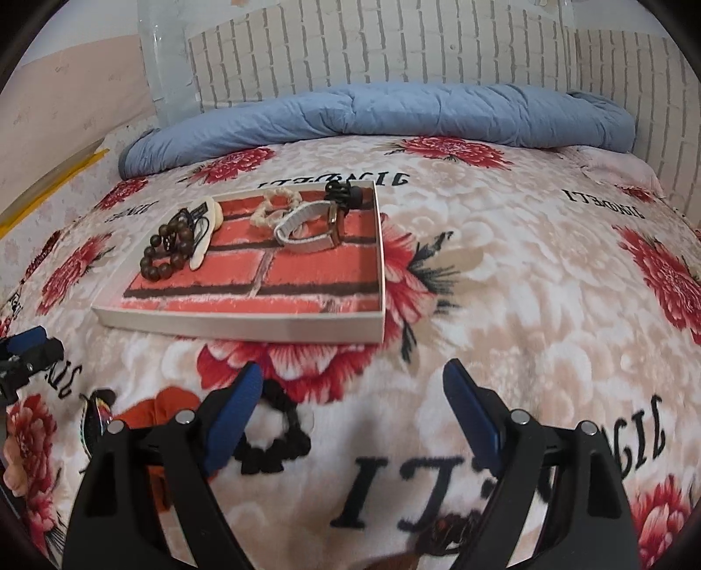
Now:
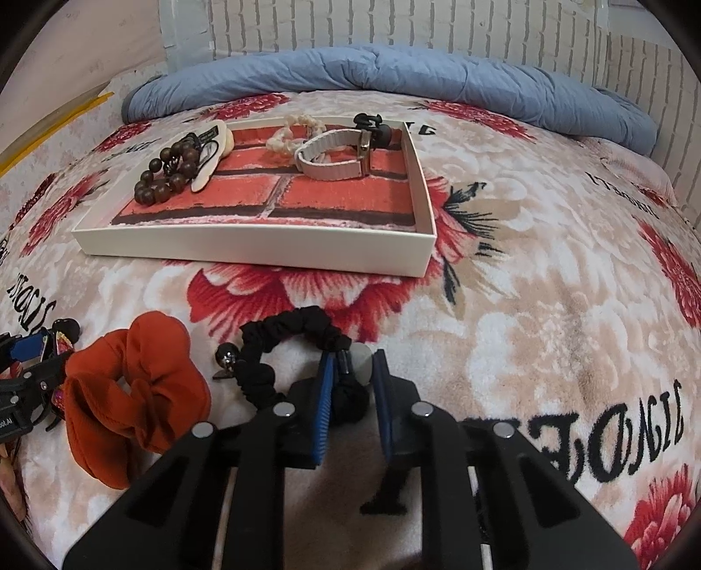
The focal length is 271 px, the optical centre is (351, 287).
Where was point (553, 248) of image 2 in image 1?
[512, 293]
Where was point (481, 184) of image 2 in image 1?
[447, 234]
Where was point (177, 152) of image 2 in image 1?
[173, 229]
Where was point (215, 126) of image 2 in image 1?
[204, 202]
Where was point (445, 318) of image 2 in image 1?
[400, 377]
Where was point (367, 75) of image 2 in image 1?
[346, 120]
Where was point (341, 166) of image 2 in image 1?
[313, 242]
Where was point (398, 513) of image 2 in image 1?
[359, 527]
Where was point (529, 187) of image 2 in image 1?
[496, 229]
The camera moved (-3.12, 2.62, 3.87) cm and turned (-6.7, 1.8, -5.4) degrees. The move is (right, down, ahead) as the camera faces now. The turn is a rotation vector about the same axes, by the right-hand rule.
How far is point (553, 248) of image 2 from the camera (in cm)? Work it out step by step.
Match in image 1: (512, 293)
Lens distortion: too large to triangulate
Depth by eye: about 18.6 cm
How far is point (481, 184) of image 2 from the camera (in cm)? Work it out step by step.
Match in image 1: (447, 234)
Lens distortion: too large to triangulate
Depth by eye: about 25.6 cm
